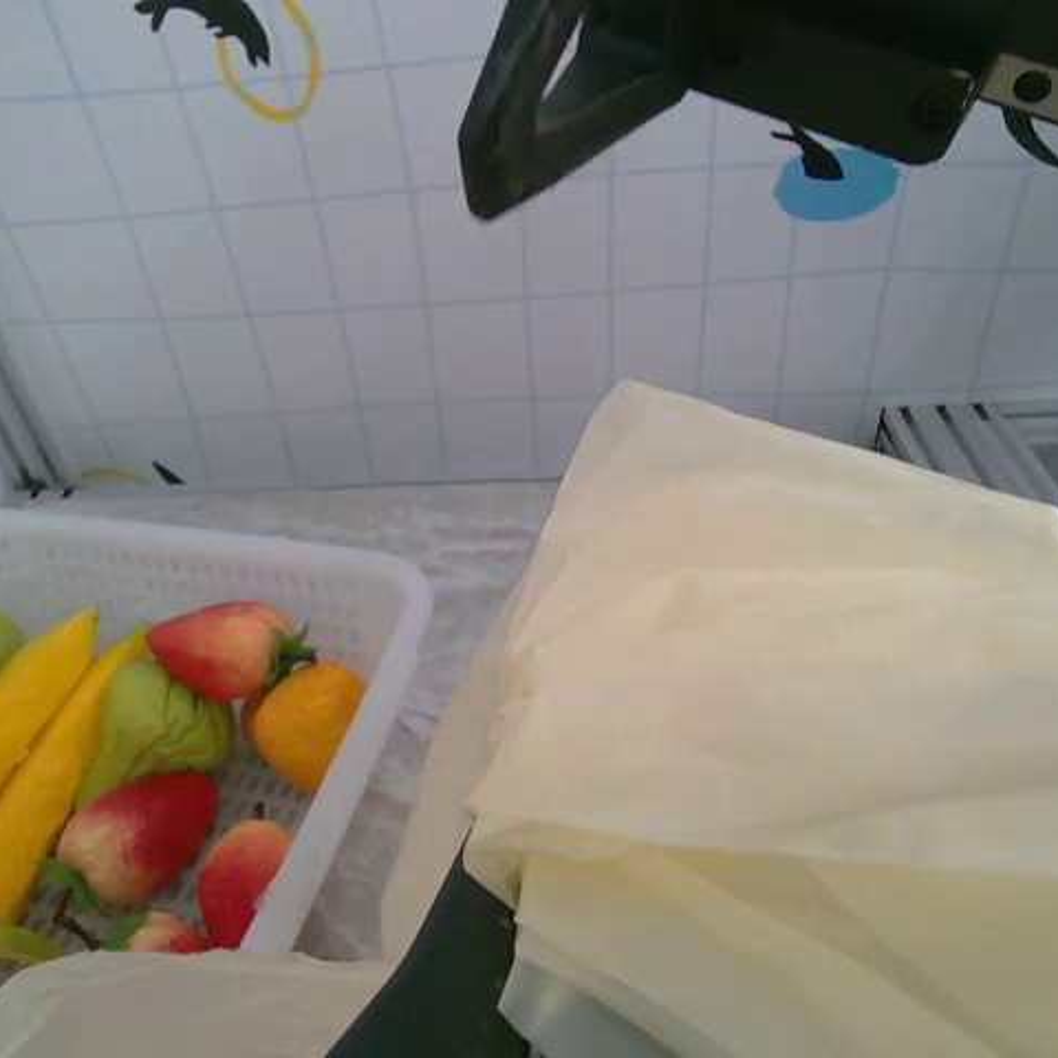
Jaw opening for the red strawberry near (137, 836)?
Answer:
My estimate is 6.9 cm.
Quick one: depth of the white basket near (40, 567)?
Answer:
Close to 49.9 cm.
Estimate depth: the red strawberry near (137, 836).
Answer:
The depth is 39.2 cm.
